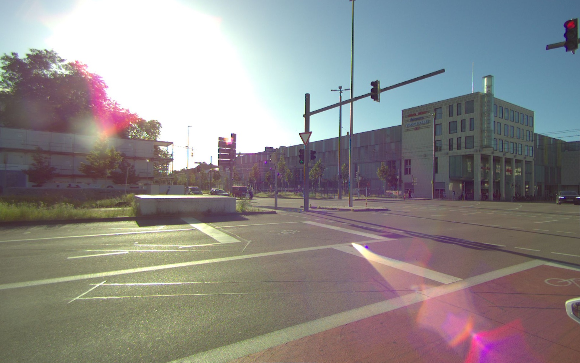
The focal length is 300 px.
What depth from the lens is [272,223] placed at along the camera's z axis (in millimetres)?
10277

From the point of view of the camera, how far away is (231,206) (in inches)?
535

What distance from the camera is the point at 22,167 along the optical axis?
114 feet

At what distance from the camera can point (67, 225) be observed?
358 inches

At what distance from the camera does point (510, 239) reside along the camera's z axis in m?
8.27

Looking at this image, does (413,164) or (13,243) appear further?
(413,164)

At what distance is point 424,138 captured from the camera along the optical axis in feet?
226

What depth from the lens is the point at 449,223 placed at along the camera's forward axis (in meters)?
11.6

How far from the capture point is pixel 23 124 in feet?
146

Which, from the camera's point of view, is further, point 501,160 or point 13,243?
point 501,160

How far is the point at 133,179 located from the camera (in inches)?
1624

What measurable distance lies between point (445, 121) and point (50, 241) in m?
71.7

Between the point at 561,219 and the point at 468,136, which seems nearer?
the point at 561,219

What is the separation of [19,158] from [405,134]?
7212 cm

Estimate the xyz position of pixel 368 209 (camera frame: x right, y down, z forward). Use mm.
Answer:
(4369, 1414, 17121)

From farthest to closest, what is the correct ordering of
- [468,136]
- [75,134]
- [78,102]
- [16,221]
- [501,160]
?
[501,160] → [468,136] → [78,102] → [75,134] → [16,221]

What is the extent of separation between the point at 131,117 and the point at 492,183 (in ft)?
288

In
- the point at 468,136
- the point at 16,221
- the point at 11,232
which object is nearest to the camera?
the point at 11,232

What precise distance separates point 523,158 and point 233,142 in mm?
73919

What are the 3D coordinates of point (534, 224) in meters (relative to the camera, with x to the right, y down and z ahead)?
(9.53, 1.54, 11.68)

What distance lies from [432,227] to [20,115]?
60.6 metres

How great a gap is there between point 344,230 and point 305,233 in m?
1.43

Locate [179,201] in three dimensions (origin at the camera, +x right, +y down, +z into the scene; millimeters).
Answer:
(-4690, 705, 12407)
